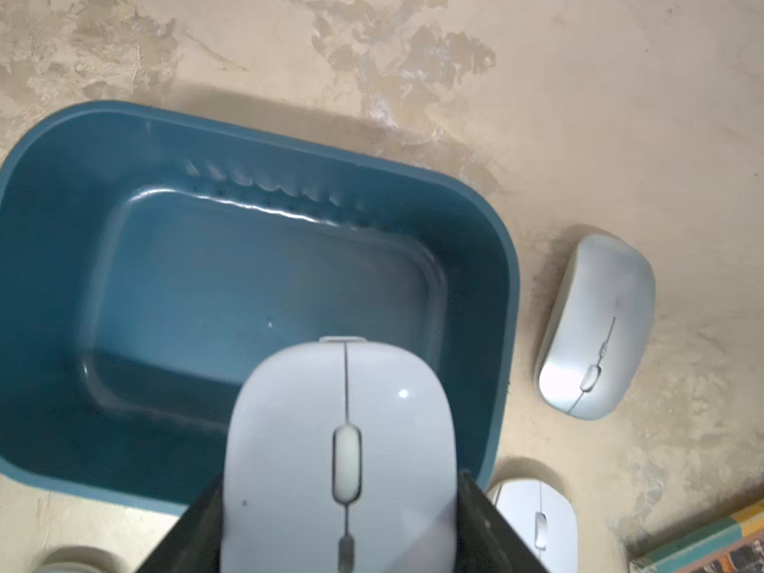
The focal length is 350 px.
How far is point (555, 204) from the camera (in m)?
0.239
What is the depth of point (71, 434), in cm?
17.9
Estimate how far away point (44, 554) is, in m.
0.210
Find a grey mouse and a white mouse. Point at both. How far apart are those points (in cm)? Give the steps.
Grey mouse: pixel (596, 335), depth: about 21.0 cm
White mouse: pixel (341, 471), depth: about 7.3 cm
Difference in the image plane: about 15.5 cm
Depth difference = 21.0 - 7.3 = 13.7 cm
Distance = sqrt(difference in the image plane^2 + depth difference^2) = sqrt(15.5^2 + 13.7^2) = 20.7 cm
